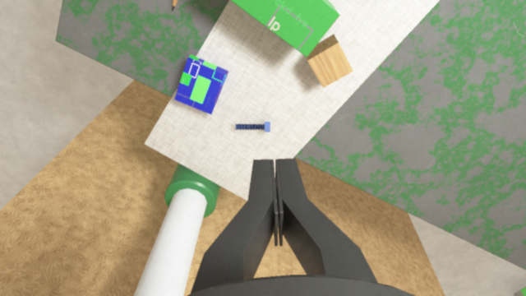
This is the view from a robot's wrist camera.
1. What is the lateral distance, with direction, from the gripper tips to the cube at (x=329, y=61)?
That's 82 millimetres right.
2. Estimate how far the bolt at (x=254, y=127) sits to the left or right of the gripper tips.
11 millimetres left.
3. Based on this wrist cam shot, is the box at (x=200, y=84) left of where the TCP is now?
yes
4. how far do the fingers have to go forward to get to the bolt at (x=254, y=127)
Roughly 305 millimetres.
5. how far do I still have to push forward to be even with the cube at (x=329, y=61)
Roughly 276 millimetres.
